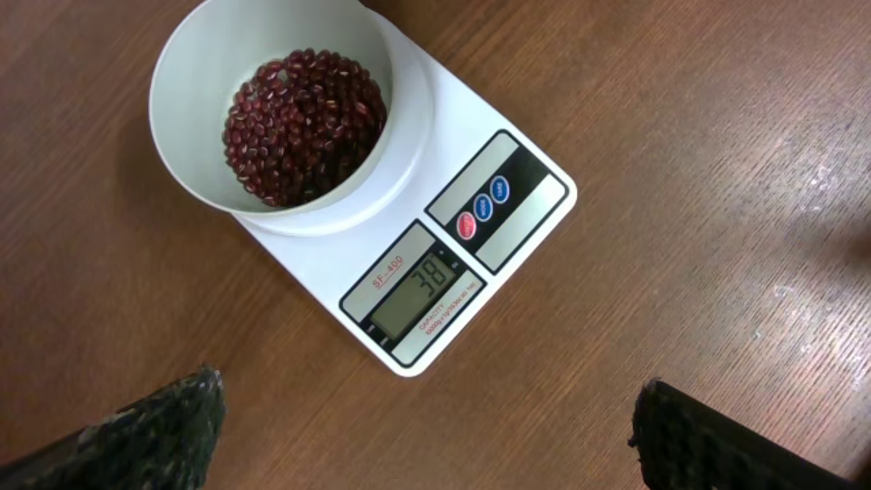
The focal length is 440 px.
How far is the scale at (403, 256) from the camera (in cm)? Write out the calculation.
True span ≈ 15.1 cm
Opposite edges: (310, 291), (481, 99)
Span in the image = √((481 - 310)² + (291 - 99)²) = 257 px
Depth = focal length · true span / span in the image = 440 · 15.1 / 257 = 25.9 cm
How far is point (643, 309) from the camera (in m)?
0.26
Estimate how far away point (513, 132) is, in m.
0.26
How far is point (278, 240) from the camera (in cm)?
25.7
